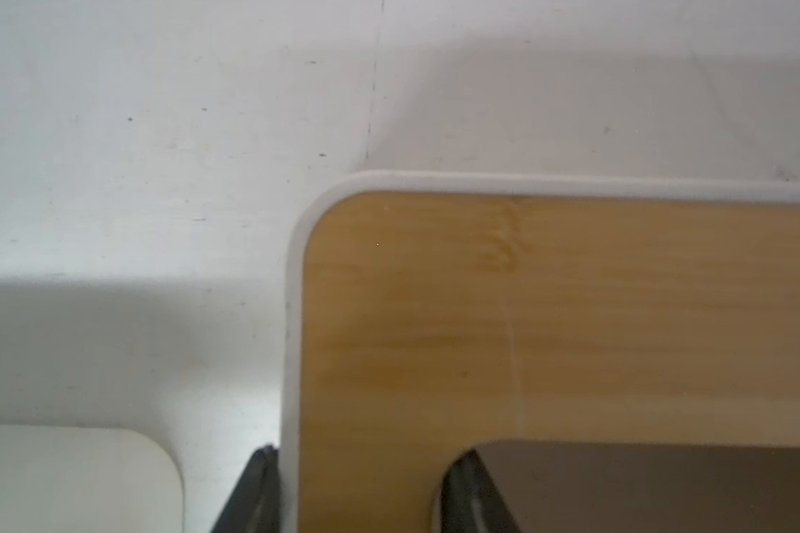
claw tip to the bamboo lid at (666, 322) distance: 6.2 centimetres
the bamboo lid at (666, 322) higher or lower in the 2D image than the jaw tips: higher
